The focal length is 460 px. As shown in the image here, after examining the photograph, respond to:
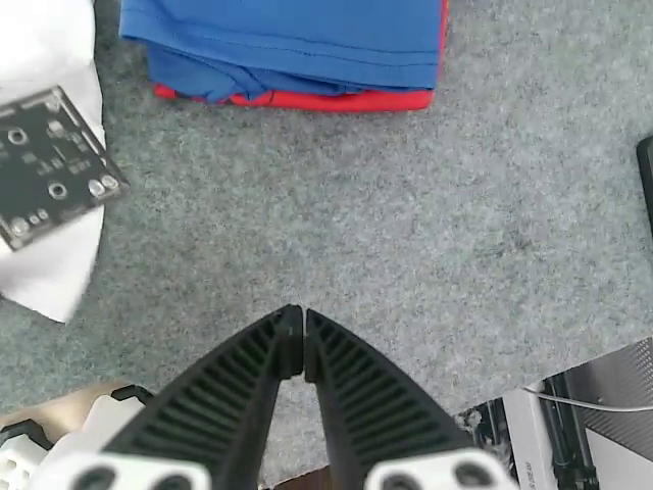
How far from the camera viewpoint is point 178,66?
22.5 cm

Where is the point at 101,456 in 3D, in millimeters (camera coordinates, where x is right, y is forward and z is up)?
(-36, 71, -33)

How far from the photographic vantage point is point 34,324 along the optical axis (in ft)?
0.78

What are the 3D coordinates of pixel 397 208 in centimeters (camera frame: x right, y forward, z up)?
(3.8, 28.7, 2.3)

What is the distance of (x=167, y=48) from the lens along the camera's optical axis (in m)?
0.21

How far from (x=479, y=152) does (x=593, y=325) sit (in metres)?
0.16

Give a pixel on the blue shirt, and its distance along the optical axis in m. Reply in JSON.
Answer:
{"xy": [286, 32], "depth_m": 0.222}

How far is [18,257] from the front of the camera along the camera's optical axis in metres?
0.23

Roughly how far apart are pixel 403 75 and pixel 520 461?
3.874 feet

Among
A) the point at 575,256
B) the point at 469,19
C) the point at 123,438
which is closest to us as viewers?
the point at 123,438

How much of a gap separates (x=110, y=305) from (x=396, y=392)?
0.20 m

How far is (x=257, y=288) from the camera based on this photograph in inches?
10.53

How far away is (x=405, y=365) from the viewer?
0.985 ft

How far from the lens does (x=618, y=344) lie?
0.34 meters

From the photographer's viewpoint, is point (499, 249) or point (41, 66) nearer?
point (41, 66)

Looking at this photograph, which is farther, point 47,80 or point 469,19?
point 469,19

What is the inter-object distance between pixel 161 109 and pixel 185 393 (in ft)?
0.63

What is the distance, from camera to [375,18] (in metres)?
0.23
